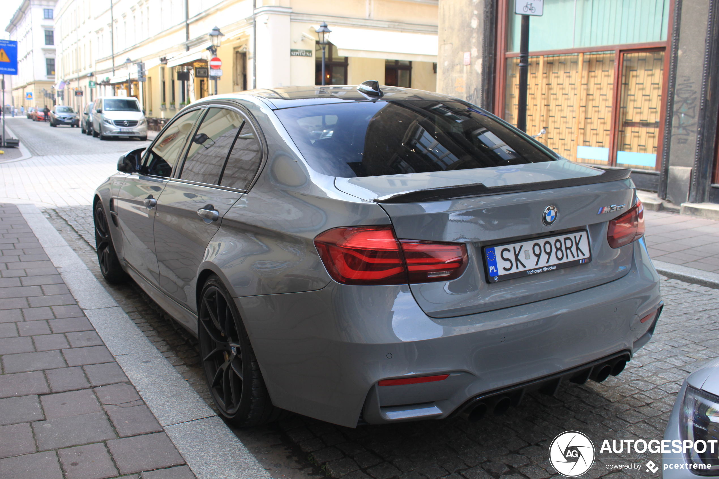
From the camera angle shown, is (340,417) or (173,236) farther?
(173,236)

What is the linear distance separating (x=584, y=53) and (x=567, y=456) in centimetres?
964

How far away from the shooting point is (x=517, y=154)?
10.4 ft

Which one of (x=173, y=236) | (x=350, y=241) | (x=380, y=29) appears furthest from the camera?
(x=380, y=29)

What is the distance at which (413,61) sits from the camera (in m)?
30.1

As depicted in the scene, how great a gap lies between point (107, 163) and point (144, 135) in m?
13.5

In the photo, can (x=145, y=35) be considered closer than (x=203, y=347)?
No

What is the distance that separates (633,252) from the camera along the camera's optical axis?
290 cm

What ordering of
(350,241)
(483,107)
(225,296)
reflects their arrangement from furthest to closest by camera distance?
1. (483,107)
2. (225,296)
3. (350,241)

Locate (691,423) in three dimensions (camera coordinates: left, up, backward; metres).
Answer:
(-0.90, -0.50, -1.78)

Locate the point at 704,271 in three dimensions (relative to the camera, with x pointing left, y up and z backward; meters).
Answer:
(-3.06, -0.29, -5.79)

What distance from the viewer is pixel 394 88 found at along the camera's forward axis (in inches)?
149

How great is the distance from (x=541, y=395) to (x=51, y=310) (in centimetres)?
342

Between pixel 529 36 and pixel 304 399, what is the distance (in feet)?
35.3

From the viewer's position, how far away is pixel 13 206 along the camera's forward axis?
377 inches

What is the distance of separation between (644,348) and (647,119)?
697 cm

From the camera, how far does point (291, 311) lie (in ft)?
8.18

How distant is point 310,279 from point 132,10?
52.4m

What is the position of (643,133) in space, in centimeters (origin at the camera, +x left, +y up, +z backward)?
(-434, 163, -1001)

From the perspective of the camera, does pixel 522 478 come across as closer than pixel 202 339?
Yes

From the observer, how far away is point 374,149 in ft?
9.44

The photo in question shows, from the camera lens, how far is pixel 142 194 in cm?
423

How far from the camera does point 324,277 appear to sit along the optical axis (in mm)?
2348
